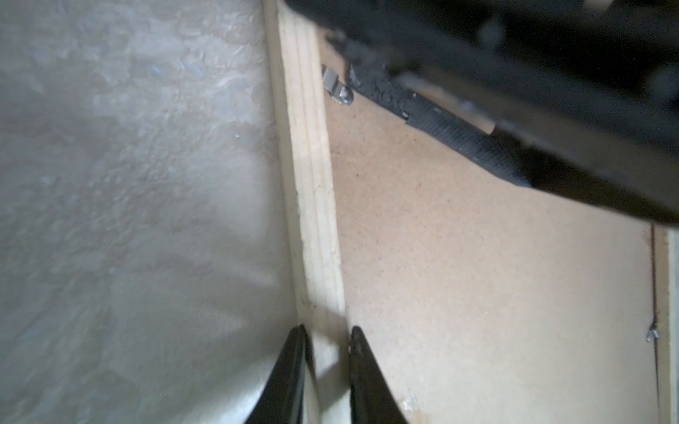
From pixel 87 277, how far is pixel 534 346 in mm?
246

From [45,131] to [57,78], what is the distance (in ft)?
0.05

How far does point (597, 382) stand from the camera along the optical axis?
194mm

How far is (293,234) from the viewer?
9.4 centimetres

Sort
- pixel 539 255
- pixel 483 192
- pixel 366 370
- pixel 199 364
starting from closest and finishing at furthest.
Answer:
1. pixel 366 370
2. pixel 199 364
3. pixel 483 192
4. pixel 539 255

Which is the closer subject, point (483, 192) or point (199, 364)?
point (199, 364)

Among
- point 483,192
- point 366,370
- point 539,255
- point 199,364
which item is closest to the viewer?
point 366,370

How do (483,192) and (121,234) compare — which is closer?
(121,234)

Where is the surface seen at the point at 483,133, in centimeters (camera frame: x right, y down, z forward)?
(6.1, -2.6, 9.3)

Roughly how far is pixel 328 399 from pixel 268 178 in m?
0.08

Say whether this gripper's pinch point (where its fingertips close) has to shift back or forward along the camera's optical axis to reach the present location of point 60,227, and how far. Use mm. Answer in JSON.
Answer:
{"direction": "back", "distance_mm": 19}

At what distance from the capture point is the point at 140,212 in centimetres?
8.3

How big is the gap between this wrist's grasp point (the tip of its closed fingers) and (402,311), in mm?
46

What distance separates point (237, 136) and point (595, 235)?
0.28m

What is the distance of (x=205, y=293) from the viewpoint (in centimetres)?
9.1

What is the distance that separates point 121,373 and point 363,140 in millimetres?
124

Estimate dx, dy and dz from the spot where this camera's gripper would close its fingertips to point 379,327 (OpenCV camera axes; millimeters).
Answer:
(26, 4, 20)

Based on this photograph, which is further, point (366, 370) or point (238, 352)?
point (238, 352)

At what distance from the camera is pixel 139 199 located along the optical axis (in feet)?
0.27

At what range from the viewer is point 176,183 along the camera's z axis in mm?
87

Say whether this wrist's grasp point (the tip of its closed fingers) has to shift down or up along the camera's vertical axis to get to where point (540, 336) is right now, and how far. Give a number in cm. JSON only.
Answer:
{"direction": "down", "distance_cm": 3.5}

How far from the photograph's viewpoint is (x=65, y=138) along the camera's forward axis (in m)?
0.08

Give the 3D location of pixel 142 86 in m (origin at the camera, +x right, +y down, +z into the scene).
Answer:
(-0.065, -0.039, 0.083)

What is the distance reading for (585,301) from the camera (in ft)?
0.62

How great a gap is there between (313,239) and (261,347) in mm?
50

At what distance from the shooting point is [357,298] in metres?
0.11

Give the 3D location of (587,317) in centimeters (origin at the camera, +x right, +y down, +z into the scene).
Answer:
(21.0, 8.4, 19.1)
